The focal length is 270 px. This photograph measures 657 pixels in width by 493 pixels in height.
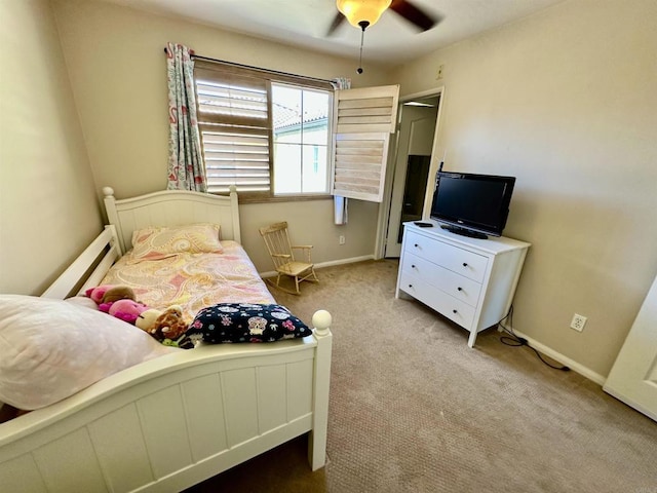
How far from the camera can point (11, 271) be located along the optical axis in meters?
1.13

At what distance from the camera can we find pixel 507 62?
7.04ft

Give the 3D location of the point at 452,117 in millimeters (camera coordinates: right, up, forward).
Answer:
(1223, 1273, 2633)

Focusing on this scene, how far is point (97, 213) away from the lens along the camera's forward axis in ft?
7.22

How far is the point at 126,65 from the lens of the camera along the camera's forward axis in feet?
7.02

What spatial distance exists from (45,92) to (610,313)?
3833 millimetres

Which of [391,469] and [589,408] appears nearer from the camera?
[391,469]

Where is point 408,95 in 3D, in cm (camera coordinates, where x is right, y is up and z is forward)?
(92, 176, 309)

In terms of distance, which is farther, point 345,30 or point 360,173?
point 360,173

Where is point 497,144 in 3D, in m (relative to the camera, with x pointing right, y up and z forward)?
(1.45, 0.88, 2.29)

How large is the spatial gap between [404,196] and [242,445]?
11.4ft

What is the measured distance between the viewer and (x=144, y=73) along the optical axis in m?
2.20

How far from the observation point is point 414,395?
168cm

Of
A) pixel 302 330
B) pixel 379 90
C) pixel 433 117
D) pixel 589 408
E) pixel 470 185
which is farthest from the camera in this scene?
pixel 433 117

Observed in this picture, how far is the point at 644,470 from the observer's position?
51.2 inches

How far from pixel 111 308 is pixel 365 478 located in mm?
1395

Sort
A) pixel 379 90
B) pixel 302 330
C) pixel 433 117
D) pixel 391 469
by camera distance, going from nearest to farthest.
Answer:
pixel 302 330
pixel 391 469
pixel 379 90
pixel 433 117

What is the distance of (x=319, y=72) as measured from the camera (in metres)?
2.87

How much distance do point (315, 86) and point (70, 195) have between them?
2386 millimetres

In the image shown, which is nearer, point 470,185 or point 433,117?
point 470,185

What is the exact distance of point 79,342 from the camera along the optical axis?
27.5 inches

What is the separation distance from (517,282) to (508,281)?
0.47 ft

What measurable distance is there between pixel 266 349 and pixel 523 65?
106 inches
